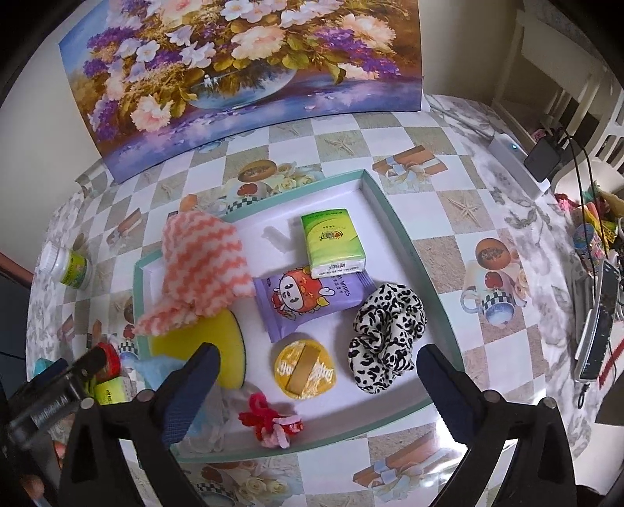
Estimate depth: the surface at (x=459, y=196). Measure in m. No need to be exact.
Roughly 0.25 m.
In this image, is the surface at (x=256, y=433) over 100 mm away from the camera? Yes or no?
Yes
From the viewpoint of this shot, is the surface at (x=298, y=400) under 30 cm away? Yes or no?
Yes
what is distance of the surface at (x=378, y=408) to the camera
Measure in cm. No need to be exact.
Depth: 19 cm.
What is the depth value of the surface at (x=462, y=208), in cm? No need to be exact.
Somewhere near 24 cm.
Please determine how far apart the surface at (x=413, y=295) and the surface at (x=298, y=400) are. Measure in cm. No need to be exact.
Around 14 cm, point to point.
